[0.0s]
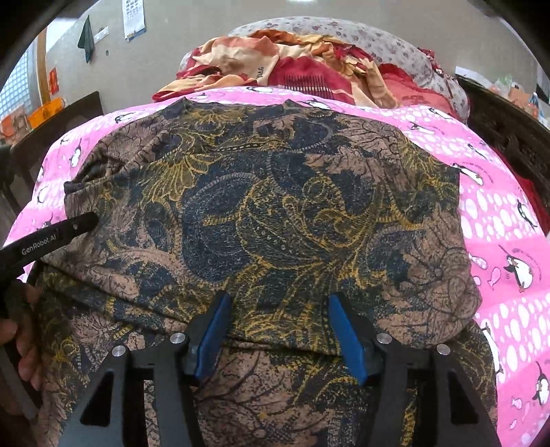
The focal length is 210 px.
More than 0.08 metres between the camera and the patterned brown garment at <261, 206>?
Yes.
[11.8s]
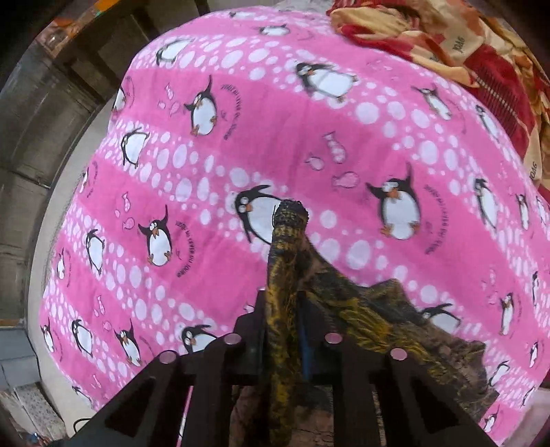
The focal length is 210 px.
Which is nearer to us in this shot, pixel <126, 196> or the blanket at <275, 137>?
blanket at <275, 137>
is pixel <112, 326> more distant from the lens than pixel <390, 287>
Yes.
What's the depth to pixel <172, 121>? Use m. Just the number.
0.175
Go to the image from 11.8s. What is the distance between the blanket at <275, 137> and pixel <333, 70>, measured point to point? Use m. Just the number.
0.086
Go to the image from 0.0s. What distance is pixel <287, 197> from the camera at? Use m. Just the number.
0.136
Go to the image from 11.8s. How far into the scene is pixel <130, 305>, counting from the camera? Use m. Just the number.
0.188
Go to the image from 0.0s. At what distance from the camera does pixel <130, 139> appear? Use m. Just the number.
0.193
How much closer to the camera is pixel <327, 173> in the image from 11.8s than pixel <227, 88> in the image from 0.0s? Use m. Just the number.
0.163
